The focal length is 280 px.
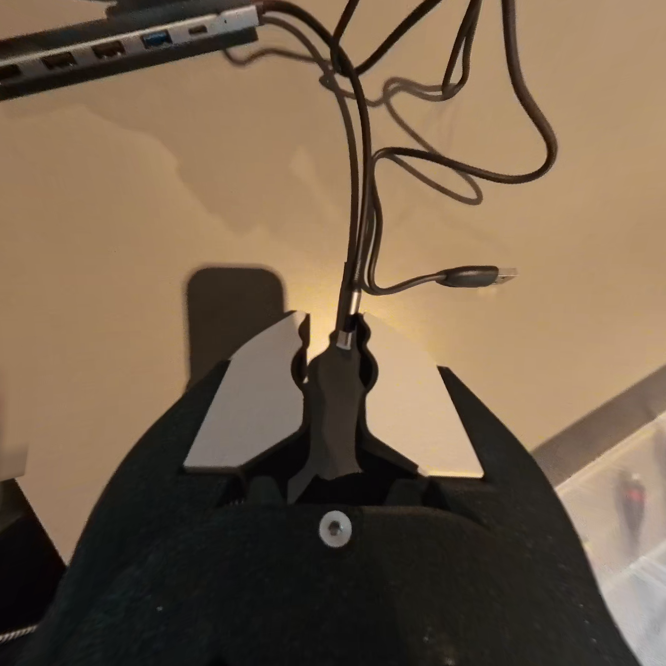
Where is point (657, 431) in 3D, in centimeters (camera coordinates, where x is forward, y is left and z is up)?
(17.2, -20.0, -6.1)

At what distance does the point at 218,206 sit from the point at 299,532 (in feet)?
0.481

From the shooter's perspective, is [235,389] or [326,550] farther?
[235,389]

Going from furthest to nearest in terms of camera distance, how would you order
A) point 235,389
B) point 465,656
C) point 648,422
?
point 648,422
point 235,389
point 465,656

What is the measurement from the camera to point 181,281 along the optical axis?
0.140 meters

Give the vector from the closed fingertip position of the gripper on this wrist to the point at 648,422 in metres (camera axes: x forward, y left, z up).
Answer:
(0.027, -0.193, -0.063)

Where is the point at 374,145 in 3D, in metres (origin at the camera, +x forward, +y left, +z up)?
(0.153, -0.023, 0.102)

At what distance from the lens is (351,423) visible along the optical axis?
150 millimetres

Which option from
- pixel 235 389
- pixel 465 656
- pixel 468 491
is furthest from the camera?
pixel 235 389

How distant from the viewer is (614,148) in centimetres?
17.1

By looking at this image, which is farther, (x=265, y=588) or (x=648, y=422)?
(x=648, y=422)

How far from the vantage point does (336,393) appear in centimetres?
14.9

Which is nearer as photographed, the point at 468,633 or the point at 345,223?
the point at 468,633

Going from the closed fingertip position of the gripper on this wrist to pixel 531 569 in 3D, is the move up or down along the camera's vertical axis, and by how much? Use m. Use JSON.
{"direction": "down", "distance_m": 0.048}

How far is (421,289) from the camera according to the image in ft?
0.511

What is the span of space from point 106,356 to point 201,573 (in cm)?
13.1

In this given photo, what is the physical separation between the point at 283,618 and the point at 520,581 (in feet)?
0.123

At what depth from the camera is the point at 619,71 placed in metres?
0.171

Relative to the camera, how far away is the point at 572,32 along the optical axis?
16.8cm

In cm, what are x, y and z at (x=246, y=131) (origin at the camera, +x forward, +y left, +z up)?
(14.5, 4.5, 10.4)

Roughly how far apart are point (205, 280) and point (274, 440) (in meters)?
0.103

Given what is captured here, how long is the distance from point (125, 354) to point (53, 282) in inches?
1.84

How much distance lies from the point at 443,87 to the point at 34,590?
327 mm

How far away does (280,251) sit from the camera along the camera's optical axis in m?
0.147

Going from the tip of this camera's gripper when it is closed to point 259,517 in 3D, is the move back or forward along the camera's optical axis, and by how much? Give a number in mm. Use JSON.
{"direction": "back", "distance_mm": 94}

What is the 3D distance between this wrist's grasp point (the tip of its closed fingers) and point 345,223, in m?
0.052

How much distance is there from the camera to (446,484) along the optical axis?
6.2cm
